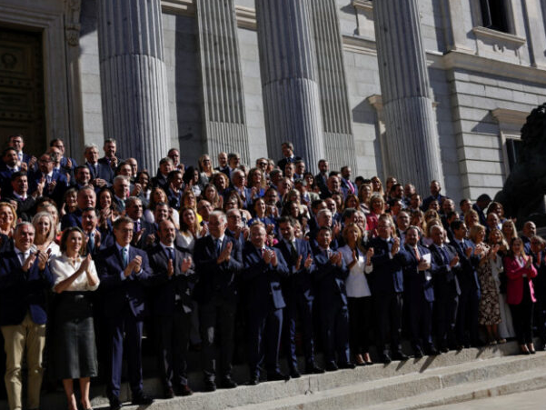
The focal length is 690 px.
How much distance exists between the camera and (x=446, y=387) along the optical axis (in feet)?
25.5

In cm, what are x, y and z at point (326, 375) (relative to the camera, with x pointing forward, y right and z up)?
(740, 58, -185)

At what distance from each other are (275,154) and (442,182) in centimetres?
743

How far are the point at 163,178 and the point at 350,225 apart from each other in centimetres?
264

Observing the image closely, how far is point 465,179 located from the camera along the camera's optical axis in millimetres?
19857

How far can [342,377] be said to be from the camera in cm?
754

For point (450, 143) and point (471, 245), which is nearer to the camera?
point (471, 245)

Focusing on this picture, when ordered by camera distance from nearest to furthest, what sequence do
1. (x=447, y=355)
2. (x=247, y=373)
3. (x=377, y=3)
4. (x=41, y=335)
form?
(x=41, y=335) → (x=247, y=373) → (x=447, y=355) → (x=377, y=3)

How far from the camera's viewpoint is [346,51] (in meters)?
18.5

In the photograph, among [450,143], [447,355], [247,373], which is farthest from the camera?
[450,143]

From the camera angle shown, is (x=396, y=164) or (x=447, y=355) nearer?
(x=447, y=355)

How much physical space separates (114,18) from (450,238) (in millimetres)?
6170

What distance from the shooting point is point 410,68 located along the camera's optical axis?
598 inches

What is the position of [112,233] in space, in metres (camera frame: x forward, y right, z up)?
(6.90, -1.61, -0.28)

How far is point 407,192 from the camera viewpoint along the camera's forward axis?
11323 millimetres

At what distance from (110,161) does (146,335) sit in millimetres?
2985

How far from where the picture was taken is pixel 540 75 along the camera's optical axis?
22.3m

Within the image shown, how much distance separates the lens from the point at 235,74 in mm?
16057

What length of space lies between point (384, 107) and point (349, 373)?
900cm

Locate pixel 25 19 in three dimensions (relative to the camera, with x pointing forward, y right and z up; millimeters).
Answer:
(13975, -4972, 3730)

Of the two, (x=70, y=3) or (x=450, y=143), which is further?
(x=450, y=143)

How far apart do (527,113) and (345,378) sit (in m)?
16.4

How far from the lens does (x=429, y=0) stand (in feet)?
67.7
